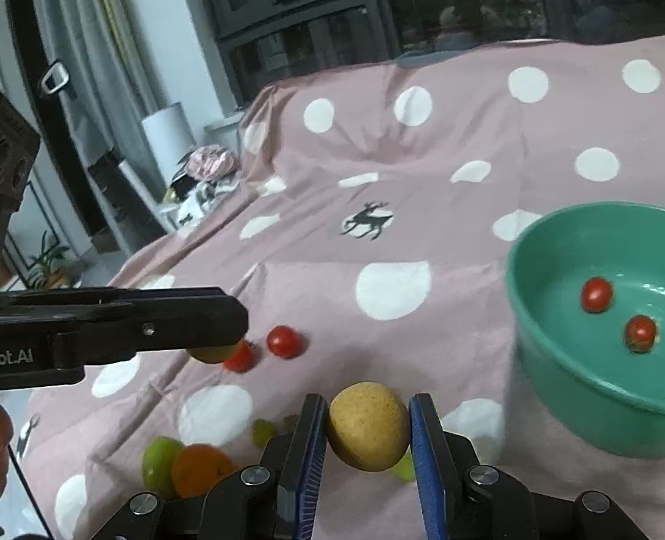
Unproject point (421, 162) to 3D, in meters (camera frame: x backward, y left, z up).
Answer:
(-0.620, -0.149, 0.188)

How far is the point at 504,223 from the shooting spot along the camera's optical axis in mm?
403

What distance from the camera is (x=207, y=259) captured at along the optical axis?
21.41 inches

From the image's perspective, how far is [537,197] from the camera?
42.8cm

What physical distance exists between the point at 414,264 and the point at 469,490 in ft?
0.897

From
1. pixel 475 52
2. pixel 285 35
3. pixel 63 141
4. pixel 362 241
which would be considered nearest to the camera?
pixel 362 241

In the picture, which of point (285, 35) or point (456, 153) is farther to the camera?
point (285, 35)

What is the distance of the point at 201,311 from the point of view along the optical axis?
126mm

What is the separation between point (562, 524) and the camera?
53 millimetres

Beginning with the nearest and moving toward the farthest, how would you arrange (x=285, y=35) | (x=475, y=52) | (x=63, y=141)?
(x=475, y=52)
(x=285, y=35)
(x=63, y=141)

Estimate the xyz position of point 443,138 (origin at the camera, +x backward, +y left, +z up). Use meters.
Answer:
(-0.590, -0.183, 0.225)

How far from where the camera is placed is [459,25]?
3.401ft

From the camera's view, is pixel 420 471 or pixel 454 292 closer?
pixel 420 471

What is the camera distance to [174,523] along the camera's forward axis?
6.2cm

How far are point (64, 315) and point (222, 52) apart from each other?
157.7cm

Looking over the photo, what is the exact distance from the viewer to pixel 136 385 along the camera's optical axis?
1.136 ft

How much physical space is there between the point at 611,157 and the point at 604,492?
0.476 metres

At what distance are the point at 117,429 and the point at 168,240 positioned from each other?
425 mm

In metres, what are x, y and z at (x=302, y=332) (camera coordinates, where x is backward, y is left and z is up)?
(-0.342, 0.028, -0.057)

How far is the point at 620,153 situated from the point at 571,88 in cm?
13.6

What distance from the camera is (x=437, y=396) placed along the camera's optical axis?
23.0 centimetres

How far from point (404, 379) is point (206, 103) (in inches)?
57.26

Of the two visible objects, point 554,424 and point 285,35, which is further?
point 285,35
